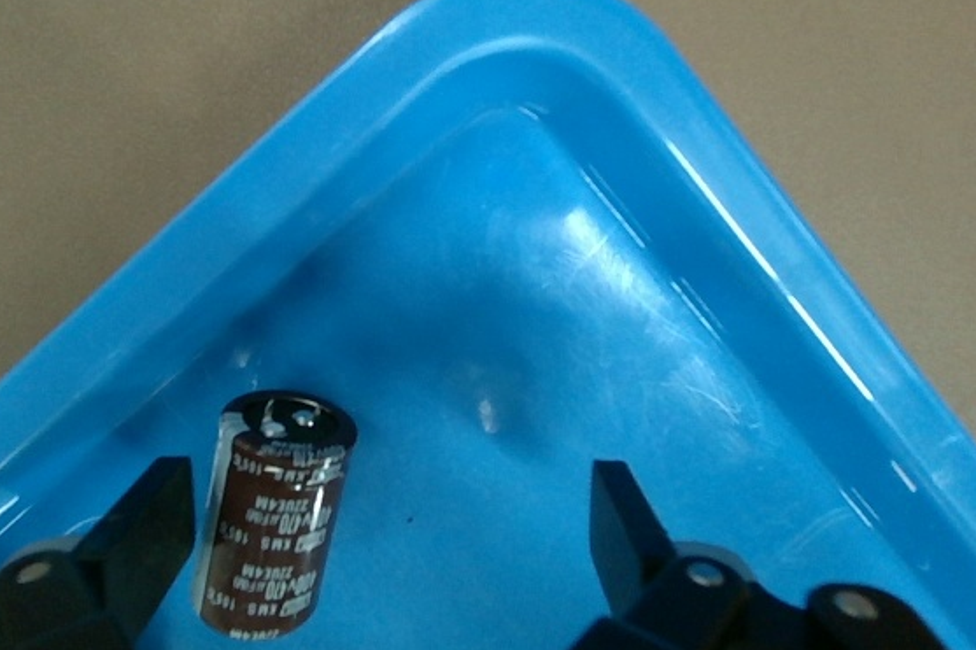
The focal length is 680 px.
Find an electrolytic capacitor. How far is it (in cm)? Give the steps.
Location: (274, 514)
Endpoints: (208, 502), (333, 531)
Size in pixels = sqrt((333 - 208)**2 + (531 - 502)**2) = 128 px
Real size ~ 2.7 cm
Depth = focal length * real size / size in pixels = 680 * 2.7 / 128 = 14.3 cm
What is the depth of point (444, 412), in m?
0.166
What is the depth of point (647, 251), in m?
0.158
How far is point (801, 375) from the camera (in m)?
0.145
